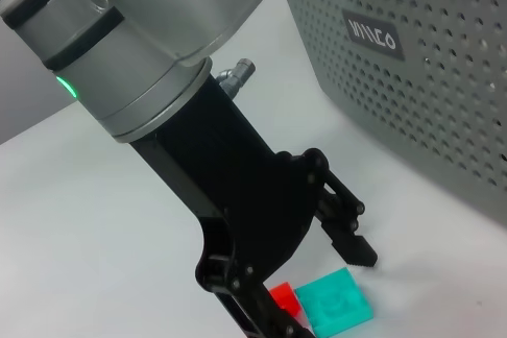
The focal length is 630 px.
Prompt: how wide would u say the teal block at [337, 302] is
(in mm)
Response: 32 millimetres

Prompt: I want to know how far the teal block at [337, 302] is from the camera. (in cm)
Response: 33.7 centimetres

